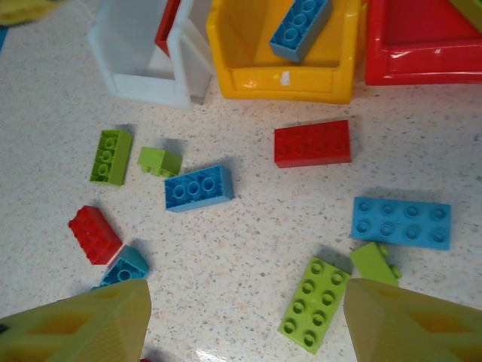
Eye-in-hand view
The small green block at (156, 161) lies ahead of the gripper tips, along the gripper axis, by 0.20 meters.
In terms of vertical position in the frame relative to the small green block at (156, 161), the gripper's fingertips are further down.
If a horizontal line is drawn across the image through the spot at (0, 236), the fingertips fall below it.
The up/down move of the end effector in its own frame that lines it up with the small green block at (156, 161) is 0.04 meters down.
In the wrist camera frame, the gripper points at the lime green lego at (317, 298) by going down.
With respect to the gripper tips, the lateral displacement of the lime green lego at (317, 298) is 0.05 meters to the right.
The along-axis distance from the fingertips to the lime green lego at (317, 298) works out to 0.09 meters.
